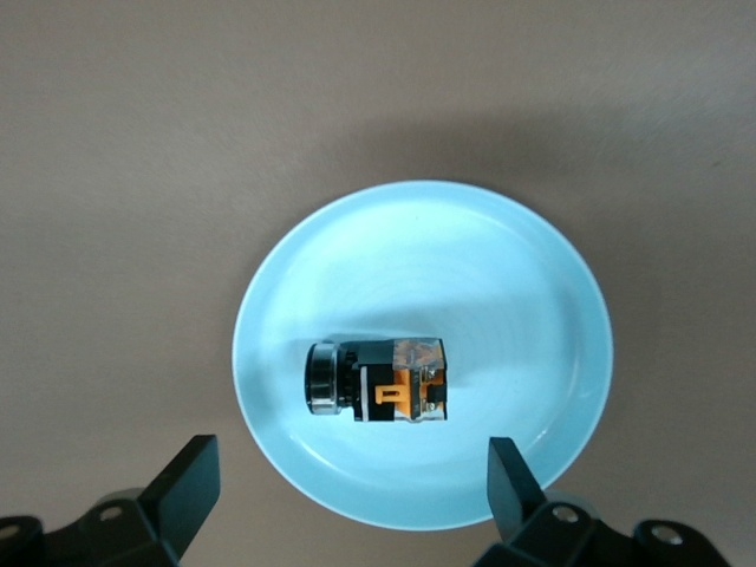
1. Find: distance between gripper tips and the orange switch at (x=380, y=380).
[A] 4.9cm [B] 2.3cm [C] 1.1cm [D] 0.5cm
A
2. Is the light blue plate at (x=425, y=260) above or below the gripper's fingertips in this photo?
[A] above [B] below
A
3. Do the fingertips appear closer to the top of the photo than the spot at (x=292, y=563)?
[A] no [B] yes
B
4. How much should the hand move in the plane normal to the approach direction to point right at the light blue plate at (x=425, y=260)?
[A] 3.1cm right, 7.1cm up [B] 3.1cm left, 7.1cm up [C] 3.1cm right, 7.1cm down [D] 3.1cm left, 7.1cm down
A
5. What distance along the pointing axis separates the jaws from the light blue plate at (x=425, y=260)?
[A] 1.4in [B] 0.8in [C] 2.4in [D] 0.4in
C
